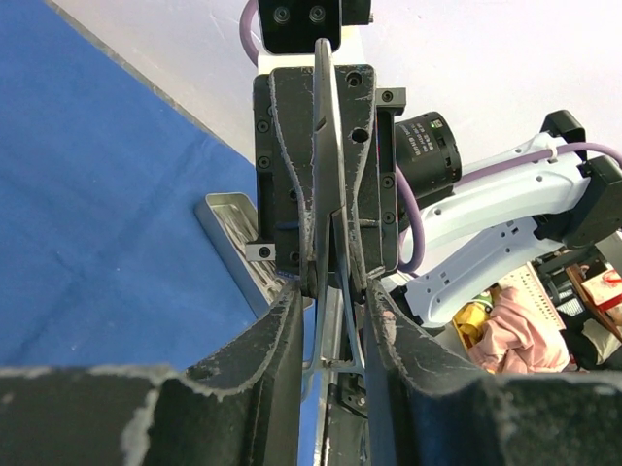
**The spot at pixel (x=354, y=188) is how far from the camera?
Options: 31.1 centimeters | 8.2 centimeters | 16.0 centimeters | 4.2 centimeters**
16.0 centimeters

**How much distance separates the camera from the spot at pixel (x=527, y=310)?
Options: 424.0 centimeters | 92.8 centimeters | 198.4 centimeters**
92.8 centimeters

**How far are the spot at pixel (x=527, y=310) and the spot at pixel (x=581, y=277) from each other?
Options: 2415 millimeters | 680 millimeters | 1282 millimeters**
2415 millimeters

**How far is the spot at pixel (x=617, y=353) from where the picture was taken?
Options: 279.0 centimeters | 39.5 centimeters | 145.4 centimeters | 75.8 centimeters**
279.0 centimeters

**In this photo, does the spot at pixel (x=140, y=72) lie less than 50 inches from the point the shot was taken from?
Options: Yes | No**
Yes

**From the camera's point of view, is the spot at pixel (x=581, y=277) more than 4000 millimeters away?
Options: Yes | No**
No

